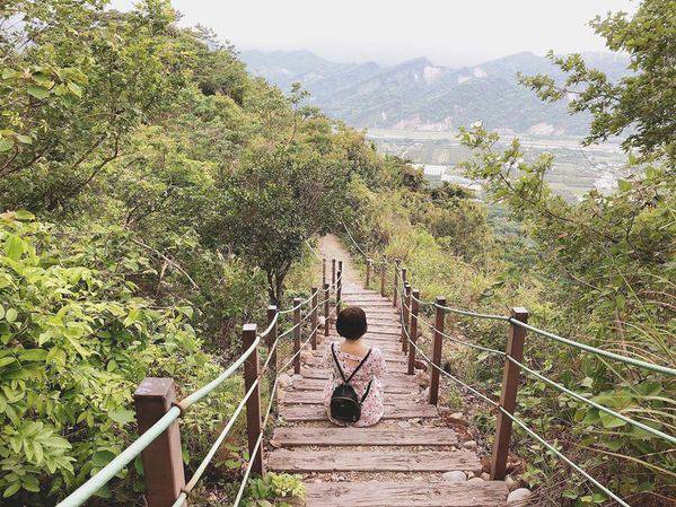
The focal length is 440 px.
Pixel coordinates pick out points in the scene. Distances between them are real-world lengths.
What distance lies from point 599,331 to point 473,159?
8.66 feet

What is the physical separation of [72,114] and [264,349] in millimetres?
4454

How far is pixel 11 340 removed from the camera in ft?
5.85

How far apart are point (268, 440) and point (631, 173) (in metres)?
3.72

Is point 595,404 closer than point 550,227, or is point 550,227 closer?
point 595,404

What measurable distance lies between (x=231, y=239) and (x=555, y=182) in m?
36.0

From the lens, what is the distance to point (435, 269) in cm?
1429

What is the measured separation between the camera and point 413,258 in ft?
50.8

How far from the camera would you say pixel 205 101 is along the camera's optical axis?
20319 millimetres

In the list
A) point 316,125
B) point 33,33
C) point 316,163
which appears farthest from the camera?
point 316,125

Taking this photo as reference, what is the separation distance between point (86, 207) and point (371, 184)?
20688 mm

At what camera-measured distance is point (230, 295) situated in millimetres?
6662

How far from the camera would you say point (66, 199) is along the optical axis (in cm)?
439

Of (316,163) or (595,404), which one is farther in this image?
(316,163)

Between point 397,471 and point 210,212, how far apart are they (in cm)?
577

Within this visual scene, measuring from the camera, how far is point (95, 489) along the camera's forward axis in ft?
2.87

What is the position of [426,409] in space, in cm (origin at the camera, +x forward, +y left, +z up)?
(451, -91, -160)

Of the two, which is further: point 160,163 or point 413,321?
point 160,163

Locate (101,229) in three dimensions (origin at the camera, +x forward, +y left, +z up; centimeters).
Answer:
(320, 174, 17)

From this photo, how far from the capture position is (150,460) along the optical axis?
126 centimetres

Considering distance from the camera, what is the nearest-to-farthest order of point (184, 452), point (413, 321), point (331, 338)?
point (184, 452), point (413, 321), point (331, 338)

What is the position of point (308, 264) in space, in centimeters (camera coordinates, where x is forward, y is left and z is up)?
(1441, 97, -37)

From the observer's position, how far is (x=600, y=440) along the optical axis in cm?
211
